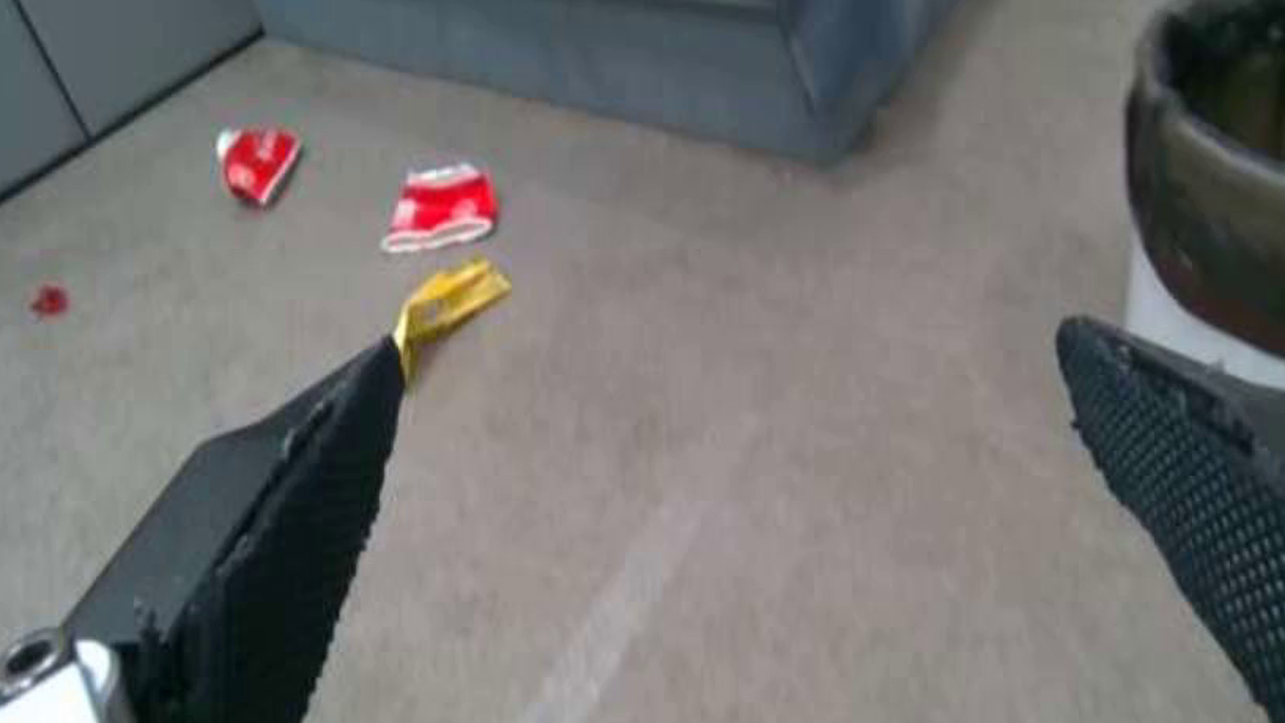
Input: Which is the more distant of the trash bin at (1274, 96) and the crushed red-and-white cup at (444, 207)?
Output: the crushed red-and-white cup
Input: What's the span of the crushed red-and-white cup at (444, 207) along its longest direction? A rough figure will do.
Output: 15 cm
